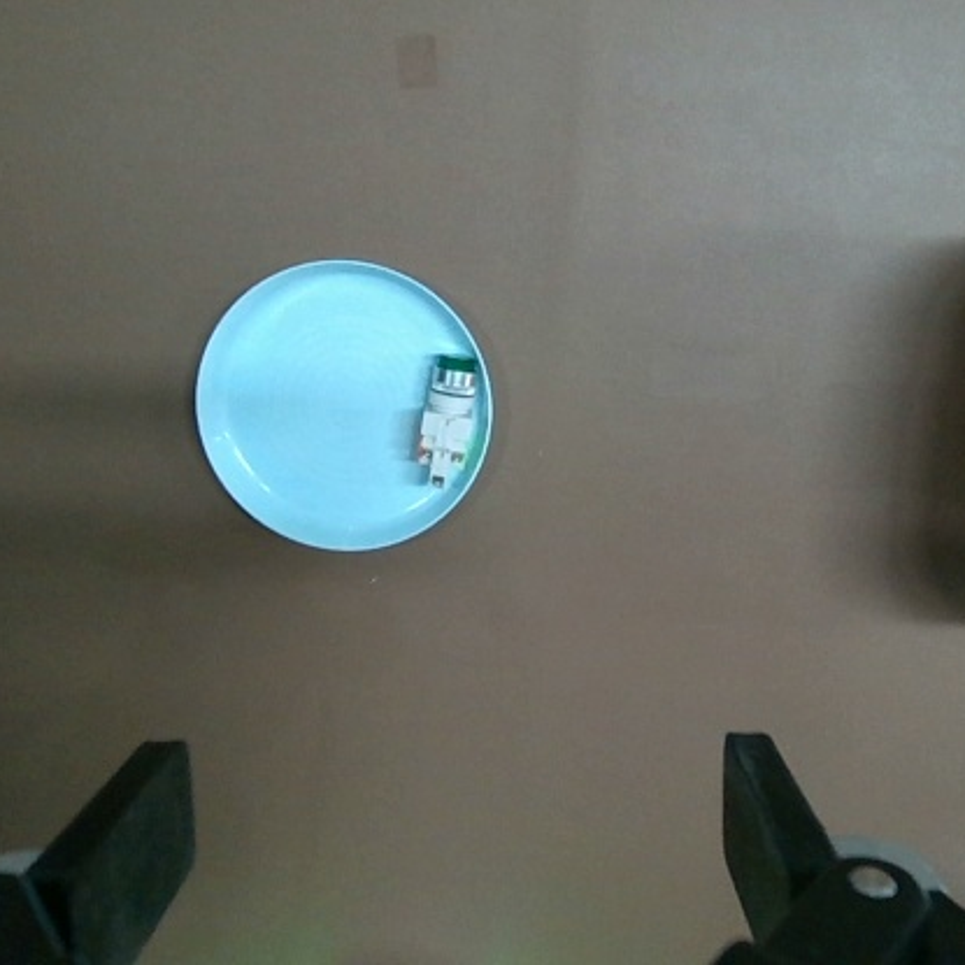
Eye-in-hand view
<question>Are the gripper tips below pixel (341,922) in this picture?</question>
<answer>no</answer>
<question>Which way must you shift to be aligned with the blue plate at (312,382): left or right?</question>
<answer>left</answer>
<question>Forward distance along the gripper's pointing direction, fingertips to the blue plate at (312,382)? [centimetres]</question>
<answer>approx. 41.4 cm</answer>
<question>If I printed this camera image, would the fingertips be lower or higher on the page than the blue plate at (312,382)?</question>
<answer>lower</answer>
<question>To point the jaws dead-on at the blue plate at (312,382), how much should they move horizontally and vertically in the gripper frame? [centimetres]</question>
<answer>12.2 cm left, then 4.8 cm up</answer>
